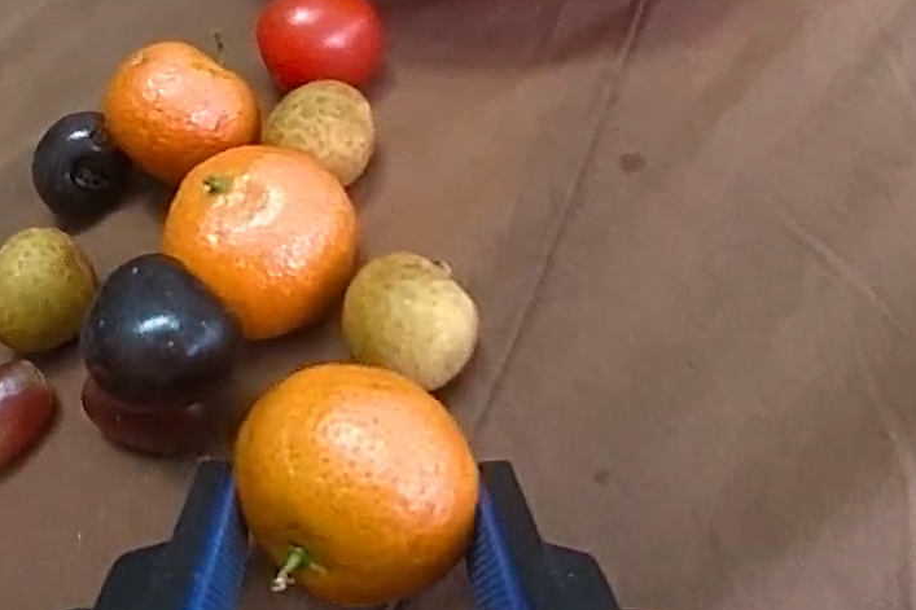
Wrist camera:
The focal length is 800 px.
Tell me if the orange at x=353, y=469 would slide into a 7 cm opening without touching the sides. Yes
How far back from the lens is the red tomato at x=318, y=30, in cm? 18.8
